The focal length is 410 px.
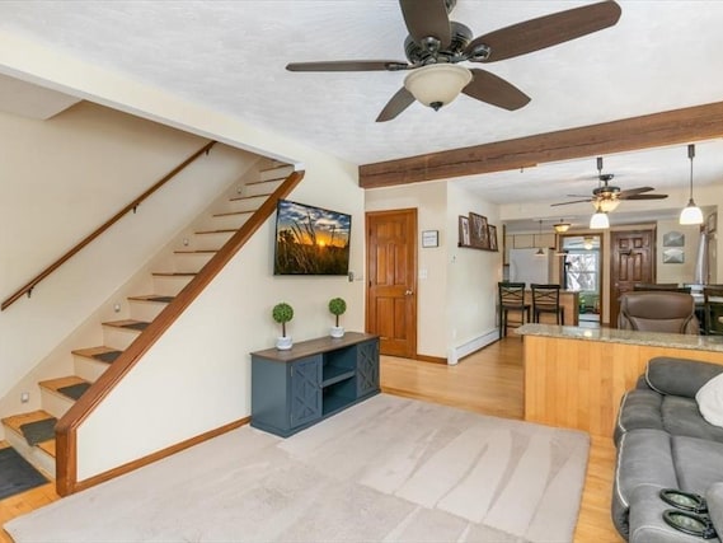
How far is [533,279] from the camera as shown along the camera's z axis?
9626mm

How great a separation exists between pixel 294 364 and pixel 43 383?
196 cm

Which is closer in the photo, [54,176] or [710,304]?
[54,176]

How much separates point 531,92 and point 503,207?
4.89 metres

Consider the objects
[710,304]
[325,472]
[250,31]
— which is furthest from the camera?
[710,304]

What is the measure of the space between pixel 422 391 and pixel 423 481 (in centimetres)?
182

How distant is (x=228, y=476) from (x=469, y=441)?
171cm

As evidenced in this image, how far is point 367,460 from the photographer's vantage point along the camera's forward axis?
8.93 ft

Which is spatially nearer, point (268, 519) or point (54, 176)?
point (268, 519)

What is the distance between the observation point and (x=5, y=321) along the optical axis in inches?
118

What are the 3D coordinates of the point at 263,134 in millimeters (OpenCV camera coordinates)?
(-846, -1182, 3485)

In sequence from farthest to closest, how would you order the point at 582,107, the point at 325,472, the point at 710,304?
the point at 710,304
the point at 582,107
the point at 325,472

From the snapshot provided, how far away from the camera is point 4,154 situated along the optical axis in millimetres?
2992

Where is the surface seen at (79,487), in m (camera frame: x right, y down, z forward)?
(-1.61, 1.23, 2.26)

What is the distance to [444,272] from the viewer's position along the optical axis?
540cm

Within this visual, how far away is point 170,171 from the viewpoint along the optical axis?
4117 millimetres

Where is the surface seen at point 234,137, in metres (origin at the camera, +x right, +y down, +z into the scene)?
(-1.02, -1.07, 3.24)

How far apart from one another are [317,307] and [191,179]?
1941 mm

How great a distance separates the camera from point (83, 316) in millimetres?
3434

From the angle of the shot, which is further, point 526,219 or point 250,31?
point 526,219

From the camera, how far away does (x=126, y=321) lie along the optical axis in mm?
3606

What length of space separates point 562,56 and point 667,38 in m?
0.49

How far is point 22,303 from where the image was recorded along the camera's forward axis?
3.09 metres
